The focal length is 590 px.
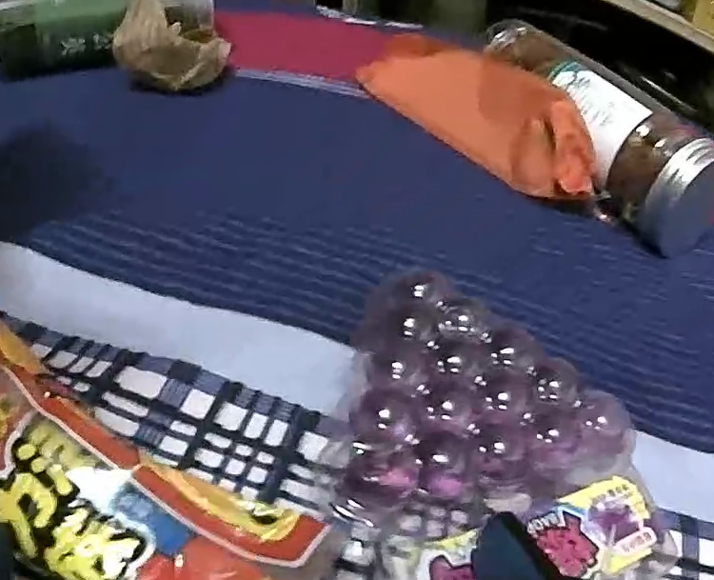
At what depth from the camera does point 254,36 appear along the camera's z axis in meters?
0.349

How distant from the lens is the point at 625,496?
0.136 m

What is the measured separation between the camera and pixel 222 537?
96 mm

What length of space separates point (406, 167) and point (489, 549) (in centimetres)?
18.3

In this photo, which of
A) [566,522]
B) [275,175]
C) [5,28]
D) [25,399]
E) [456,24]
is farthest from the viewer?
[456,24]

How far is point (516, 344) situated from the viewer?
166 millimetres

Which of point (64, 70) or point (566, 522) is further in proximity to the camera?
point (64, 70)

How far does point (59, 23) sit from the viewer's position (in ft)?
0.883

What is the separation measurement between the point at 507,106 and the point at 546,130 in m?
0.031

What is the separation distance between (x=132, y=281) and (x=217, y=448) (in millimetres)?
67

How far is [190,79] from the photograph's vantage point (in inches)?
10.80

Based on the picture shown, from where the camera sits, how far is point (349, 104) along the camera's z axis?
296 mm

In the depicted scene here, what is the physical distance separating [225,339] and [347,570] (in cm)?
7.4

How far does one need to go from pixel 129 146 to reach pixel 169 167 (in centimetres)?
2.7

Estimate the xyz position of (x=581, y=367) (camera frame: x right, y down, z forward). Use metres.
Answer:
(0.074, 0.023, 0.181)

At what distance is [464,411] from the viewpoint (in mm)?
146

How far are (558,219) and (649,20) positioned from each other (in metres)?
0.546

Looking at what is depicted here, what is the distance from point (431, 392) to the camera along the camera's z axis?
0.149 m

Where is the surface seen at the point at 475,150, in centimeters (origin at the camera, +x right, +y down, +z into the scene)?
(6.0, -6.9, 28.0)

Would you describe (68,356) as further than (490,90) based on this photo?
No

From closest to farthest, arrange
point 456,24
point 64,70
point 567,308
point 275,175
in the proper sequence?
point 567,308 → point 275,175 → point 64,70 → point 456,24

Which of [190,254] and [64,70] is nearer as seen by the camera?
[190,254]

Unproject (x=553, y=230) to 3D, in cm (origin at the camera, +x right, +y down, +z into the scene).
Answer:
(8.5, -2.7, 24.2)
